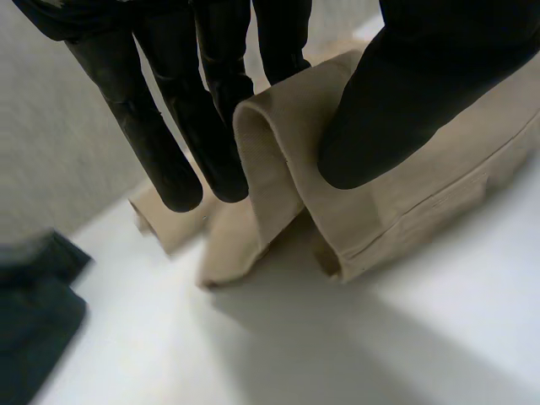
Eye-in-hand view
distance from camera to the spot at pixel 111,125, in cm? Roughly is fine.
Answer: 63
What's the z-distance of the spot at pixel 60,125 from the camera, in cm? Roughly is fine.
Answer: 59
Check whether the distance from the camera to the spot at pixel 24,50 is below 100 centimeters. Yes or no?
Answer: Yes.
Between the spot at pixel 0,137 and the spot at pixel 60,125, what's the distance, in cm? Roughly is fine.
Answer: 9
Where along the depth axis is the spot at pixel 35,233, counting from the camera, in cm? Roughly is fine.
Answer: 61
